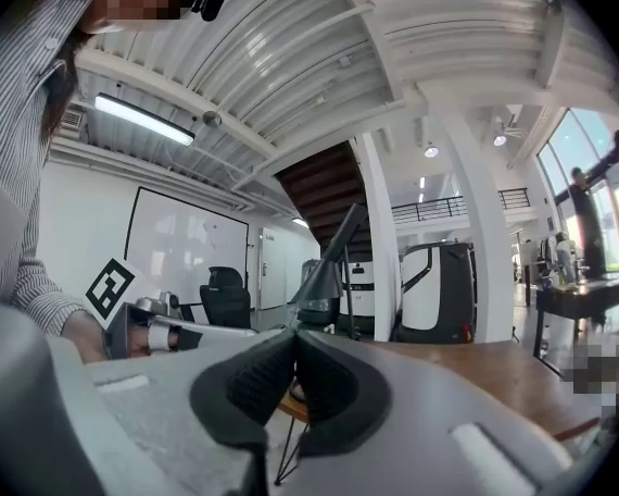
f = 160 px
Prompt: Camera-to-pixel (320,104) range? In feet, please. Roughly is fine. Number only.
Response: 5

Prompt: Measure the dark cone at (323,276) to pixel (308,199), straight line. In feet, please. Roughly is fine. Number only.
Response: 8

Prompt: Camera-to-pixel (308,199) range? In feet, please. Roughly is fine. Number only.
Response: 9

Prompt: Which is nearer to the camera, would you say: the dark cone at (323,276) or pixel (210,114)?
Response: dark cone at (323,276)

